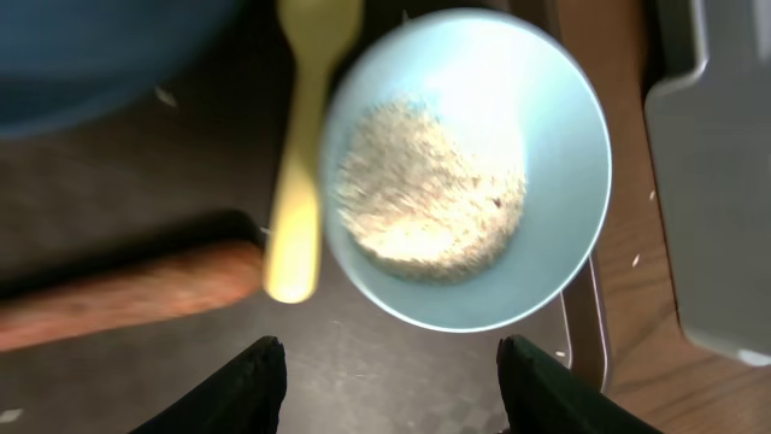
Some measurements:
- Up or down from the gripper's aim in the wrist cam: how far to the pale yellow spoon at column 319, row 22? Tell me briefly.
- Approximately 7.4 centimeters up.
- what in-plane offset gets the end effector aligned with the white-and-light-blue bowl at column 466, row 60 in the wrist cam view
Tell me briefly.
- Go 3.3 centimeters to the right and 5.9 centimeters up.
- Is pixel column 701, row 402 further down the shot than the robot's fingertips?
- Yes.
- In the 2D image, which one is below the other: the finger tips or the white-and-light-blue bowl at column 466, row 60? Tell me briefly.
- In the 2D image, the finger tips are below the white-and-light-blue bowl at column 466, row 60.
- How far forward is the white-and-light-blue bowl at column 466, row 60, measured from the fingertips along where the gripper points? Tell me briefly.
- 10.2 centimeters forward.
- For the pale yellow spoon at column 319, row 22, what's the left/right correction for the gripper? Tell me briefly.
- Maybe 2.8 centimeters to the left.
